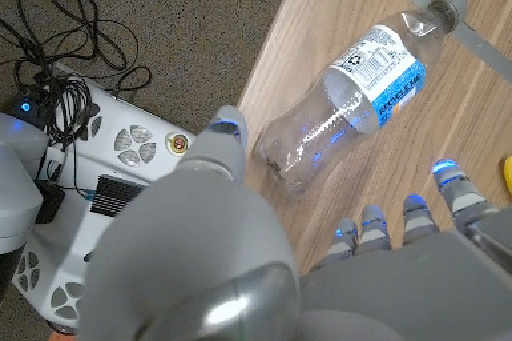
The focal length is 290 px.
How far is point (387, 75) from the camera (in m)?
0.227
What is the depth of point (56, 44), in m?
0.948
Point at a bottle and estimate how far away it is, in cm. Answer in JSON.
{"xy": [366, 85], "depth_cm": 22.7}
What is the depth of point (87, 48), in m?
0.968
